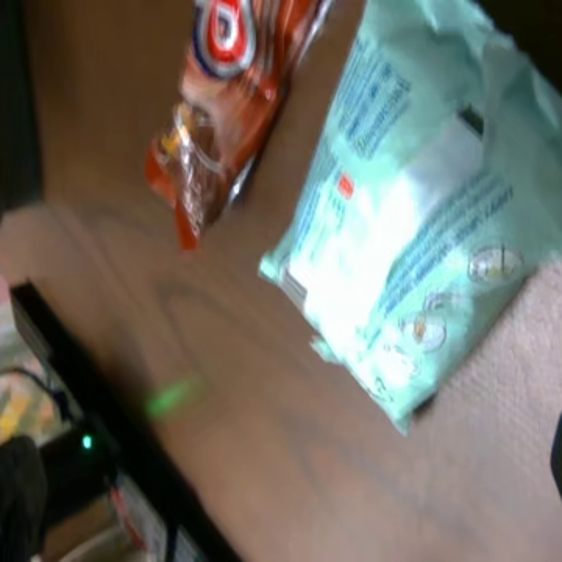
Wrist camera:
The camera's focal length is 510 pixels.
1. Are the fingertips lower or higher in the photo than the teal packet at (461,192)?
lower
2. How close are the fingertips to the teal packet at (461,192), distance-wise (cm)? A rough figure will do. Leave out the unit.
7
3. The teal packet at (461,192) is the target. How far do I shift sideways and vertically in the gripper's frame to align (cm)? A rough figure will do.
right by 4, up by 4
